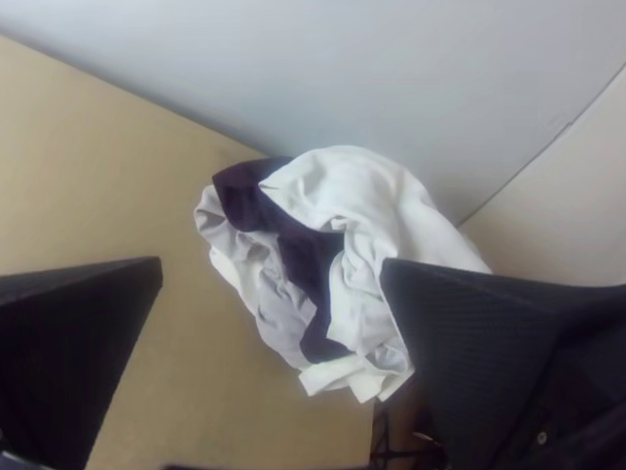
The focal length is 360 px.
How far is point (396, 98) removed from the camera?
608 millimetres

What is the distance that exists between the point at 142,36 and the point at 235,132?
276mm

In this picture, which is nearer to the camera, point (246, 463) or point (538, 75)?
point (246, 463)

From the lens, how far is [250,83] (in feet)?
1.977

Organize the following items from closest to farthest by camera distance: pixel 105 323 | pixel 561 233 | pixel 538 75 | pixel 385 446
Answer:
pixel 105 323
pixel 538 75
pixel 561 233
pixel 385 446

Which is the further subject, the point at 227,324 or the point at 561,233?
the point at 561,233

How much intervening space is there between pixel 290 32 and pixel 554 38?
0.495 metres

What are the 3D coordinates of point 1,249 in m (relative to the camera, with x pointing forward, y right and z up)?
(0.299, -0.362, -0.036)

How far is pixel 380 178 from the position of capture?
369 millimetres

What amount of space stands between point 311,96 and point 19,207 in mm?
521

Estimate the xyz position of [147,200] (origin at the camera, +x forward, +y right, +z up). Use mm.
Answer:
(444, -223, 42)

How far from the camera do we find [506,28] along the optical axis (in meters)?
0.467

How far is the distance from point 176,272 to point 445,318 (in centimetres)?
39.7

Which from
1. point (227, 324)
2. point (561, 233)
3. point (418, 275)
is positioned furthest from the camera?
point (561, 233)

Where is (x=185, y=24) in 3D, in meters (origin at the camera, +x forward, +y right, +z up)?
(0.507, -0.219, 0.362)

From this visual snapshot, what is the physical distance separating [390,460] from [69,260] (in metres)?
1.420

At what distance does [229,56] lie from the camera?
0.559 metres

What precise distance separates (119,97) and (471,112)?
65.2 centimetres

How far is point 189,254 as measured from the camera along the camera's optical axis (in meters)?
0.441

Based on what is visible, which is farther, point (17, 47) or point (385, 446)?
point (385, 446)

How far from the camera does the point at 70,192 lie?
0.384 metres

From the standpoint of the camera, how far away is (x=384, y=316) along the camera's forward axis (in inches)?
12.03

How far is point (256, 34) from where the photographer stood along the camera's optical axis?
0.524m
